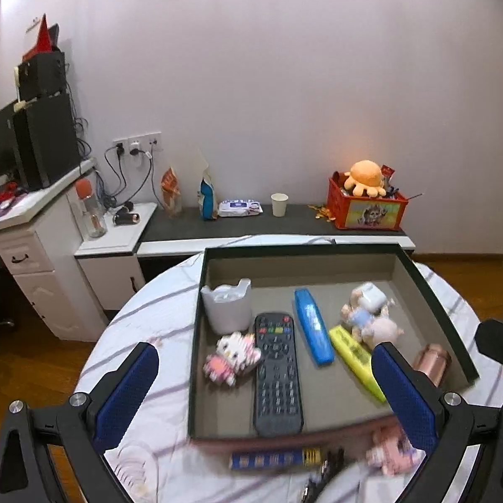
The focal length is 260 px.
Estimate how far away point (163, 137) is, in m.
0.971
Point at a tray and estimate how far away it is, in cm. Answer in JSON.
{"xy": [197, 329], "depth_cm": 23.9}
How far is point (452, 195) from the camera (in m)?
1.227
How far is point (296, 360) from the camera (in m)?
0.251
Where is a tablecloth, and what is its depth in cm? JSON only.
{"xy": [169, 417], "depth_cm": 21.1}
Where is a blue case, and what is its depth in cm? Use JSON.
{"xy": [312, 327], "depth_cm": 28.2}
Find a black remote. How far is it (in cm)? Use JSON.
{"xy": [277, 373], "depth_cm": 23.9}
